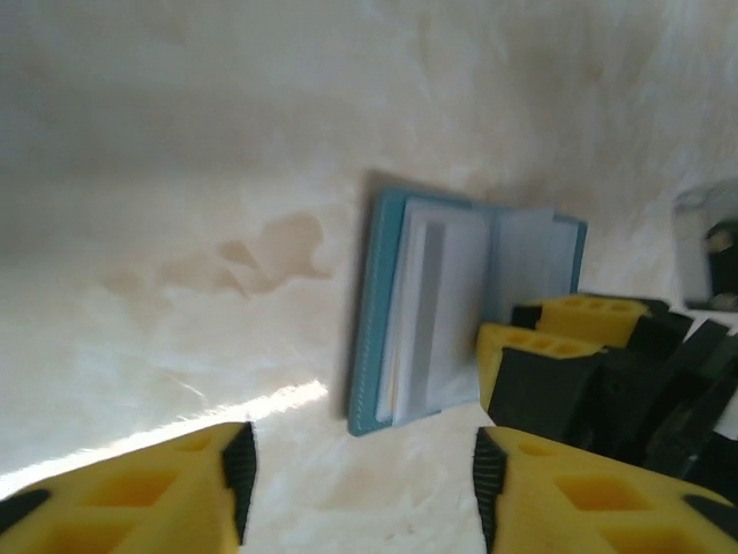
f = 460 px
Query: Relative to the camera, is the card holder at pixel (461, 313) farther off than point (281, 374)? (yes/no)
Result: yes
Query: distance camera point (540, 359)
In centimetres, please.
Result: 17.7
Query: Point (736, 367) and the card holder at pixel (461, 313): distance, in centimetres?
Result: 10.7
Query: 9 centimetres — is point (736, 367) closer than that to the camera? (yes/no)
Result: no
